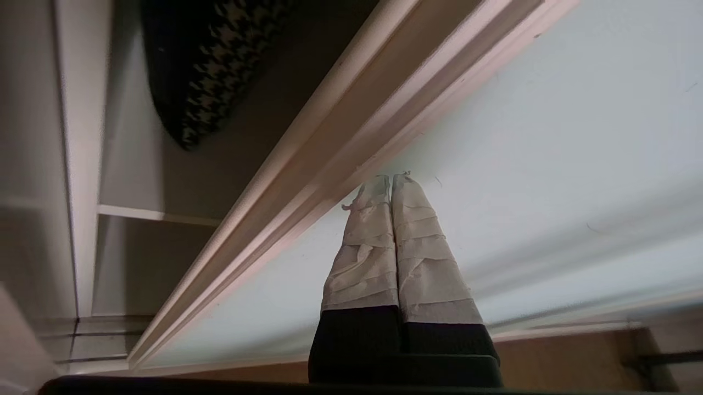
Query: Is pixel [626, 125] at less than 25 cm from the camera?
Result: yes
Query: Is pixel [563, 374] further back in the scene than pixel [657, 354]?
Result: no
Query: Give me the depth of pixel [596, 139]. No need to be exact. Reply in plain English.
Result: Maybe 17 cm.
